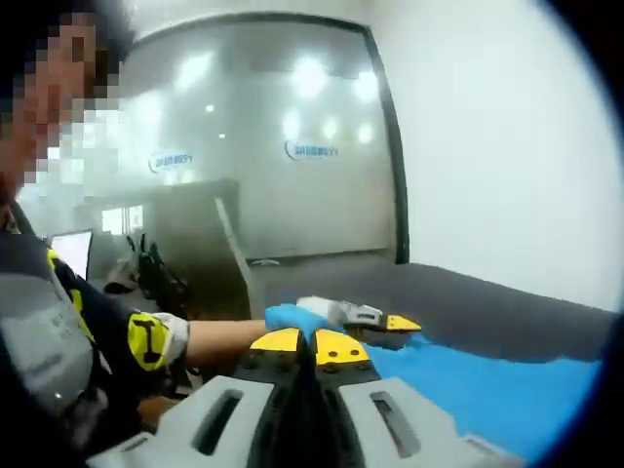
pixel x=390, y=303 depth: 48.7 centimeters
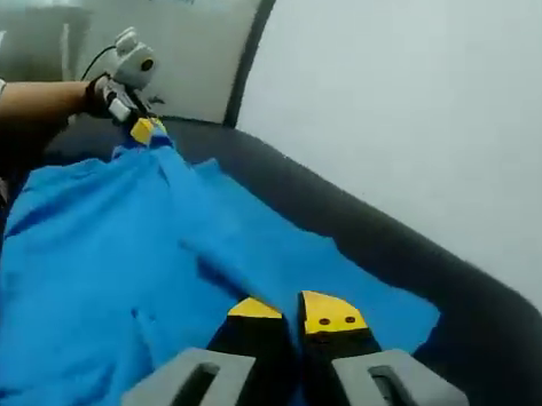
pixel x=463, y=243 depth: 36.3 centimeters
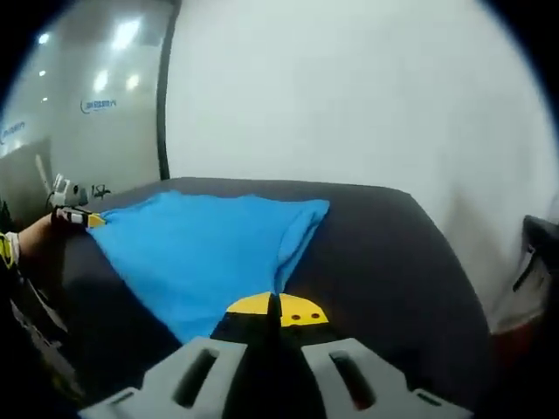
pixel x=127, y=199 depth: 52.6 centimeters
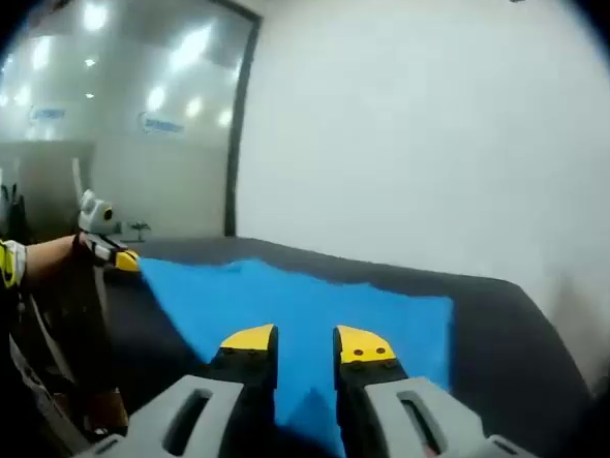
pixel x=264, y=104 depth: 99.3 centimeters
